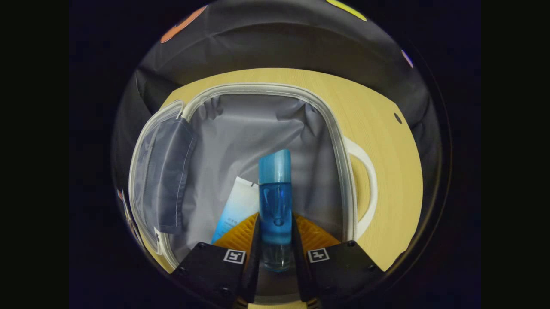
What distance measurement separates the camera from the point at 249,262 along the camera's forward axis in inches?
2.51

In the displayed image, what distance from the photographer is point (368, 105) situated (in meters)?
0.307

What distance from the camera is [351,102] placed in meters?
0.305

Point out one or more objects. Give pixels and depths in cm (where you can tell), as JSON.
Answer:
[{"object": "tall blue translucent plastic bottle", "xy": [275, 201], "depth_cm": 11.4}, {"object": "white-rimmed grey-lined suitcase", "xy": [335, 141]}, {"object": "white-and-blue tube", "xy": [234, 206]}]

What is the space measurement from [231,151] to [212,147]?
36mm

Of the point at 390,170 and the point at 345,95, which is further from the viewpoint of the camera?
the point at 345,95

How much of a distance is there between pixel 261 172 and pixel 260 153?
98 millimetres

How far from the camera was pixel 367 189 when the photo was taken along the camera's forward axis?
0.227 m

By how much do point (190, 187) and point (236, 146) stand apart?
108 mm

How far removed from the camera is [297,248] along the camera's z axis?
0.268ft

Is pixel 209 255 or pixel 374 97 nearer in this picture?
pixel 209 255

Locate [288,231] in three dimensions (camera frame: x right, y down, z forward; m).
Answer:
(0.014, 0.063, 0.110)

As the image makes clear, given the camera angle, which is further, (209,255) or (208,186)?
(208,186)

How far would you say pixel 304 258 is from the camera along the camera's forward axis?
0.225 feet

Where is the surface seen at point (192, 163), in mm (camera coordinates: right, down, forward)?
(-129, -7, 202)

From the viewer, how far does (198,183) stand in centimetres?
20.3

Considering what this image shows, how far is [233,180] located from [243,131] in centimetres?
9.3

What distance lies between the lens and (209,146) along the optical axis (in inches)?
8.69
